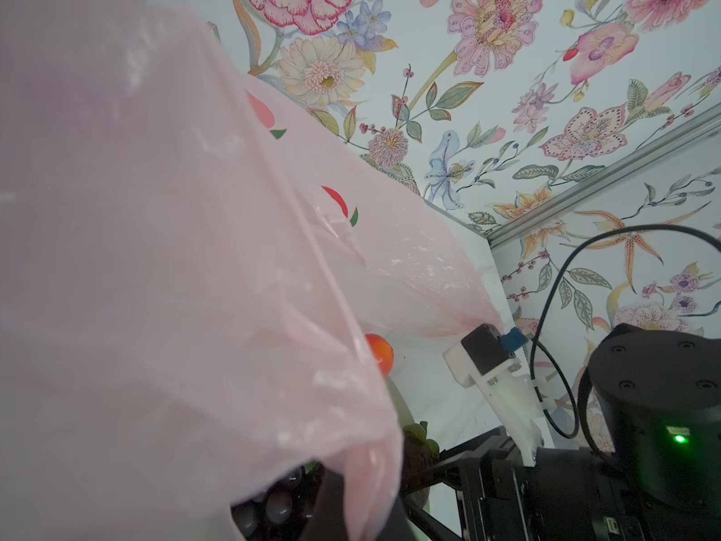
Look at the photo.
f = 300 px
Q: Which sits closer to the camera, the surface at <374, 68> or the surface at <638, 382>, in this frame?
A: surface at <638, 382>
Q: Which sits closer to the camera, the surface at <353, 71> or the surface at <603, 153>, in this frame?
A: surface at <353, 71>
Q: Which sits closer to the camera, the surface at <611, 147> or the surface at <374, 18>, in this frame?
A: surface at <374, 18>
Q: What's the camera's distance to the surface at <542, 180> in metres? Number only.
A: 0.746
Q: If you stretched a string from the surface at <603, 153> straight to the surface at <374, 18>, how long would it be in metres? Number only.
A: 0.594
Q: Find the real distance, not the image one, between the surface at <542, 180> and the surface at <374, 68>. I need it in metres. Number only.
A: 0.504
